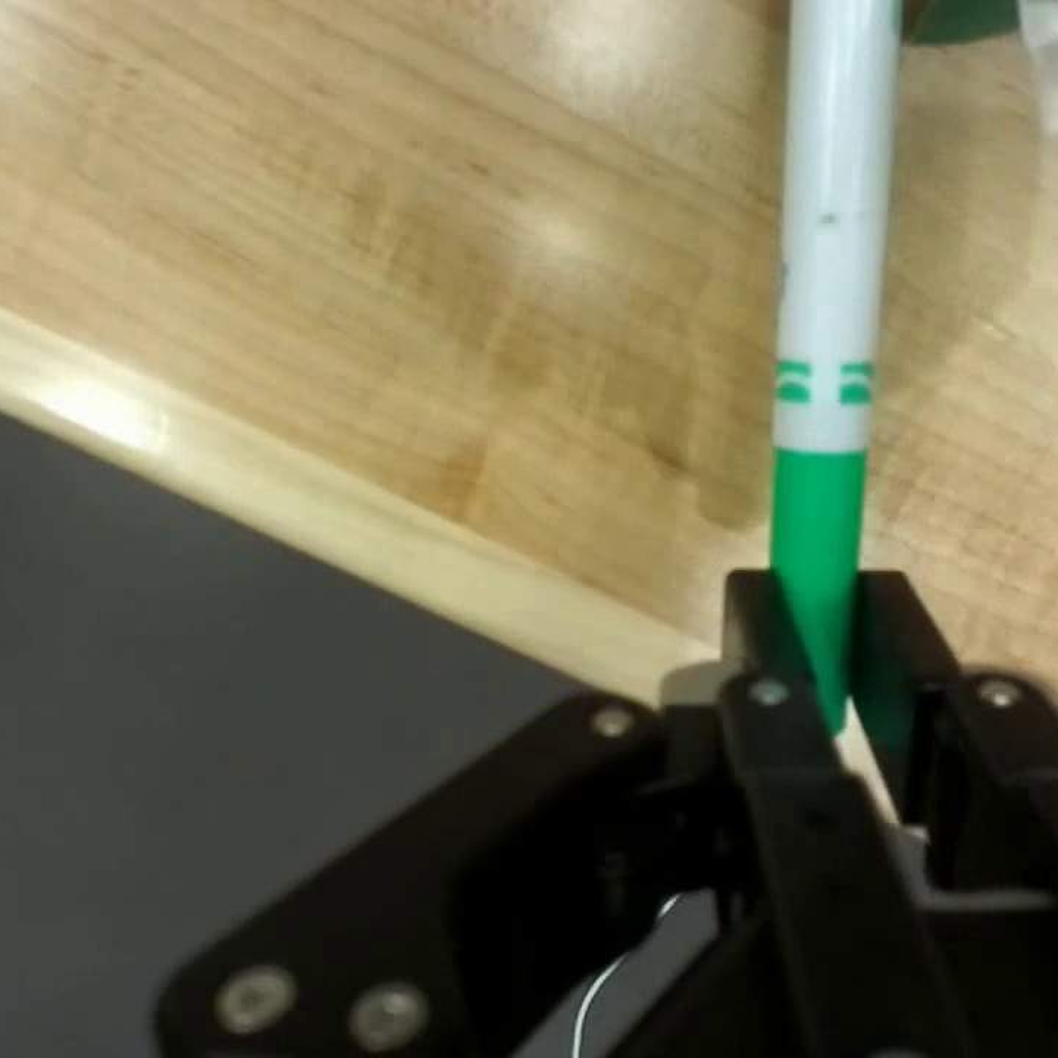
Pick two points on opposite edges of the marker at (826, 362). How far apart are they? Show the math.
Real size ≈ 1.4 cm
Edges: (778, 359), (873, 366)
Size in the image = √((873 - 778)² + (366 - 359)²) = 95 px
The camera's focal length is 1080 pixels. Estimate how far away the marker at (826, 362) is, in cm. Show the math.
Distance = focal length × real size / size in the image = 1080 × 1.4 / 95 = 15.9 cm
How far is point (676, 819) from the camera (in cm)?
11.9
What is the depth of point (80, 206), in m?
0.197
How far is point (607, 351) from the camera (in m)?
0.203
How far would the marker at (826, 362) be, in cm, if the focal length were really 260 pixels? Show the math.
Distance = focal length × real size / size in the image = 260 × 1.4 / 95 = 3.8 cm
